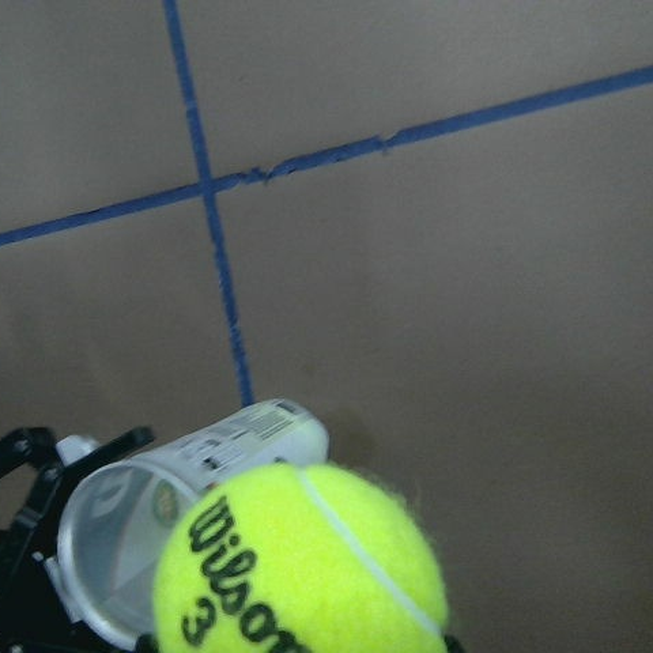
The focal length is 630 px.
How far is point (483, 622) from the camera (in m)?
0.421
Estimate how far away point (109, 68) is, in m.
0.478
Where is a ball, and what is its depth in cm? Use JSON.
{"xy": [293, 558], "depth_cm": 13.7}
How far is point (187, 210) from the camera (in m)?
0.467
